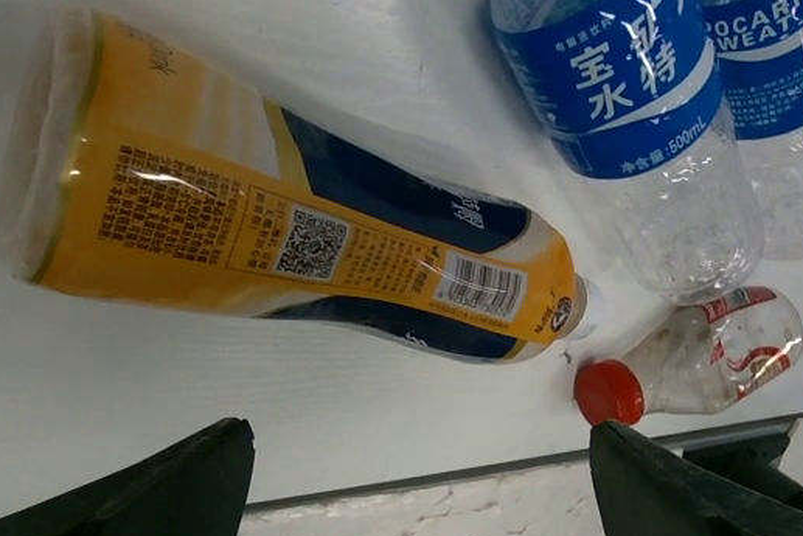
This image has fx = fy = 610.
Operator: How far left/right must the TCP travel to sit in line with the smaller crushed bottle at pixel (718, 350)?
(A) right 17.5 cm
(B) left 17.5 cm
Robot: A
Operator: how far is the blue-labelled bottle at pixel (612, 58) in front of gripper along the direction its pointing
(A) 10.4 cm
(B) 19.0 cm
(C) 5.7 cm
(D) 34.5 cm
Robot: A
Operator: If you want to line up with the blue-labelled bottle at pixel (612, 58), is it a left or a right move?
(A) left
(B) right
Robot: B
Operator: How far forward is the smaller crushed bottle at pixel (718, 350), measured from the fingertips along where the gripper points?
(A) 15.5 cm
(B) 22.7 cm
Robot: A
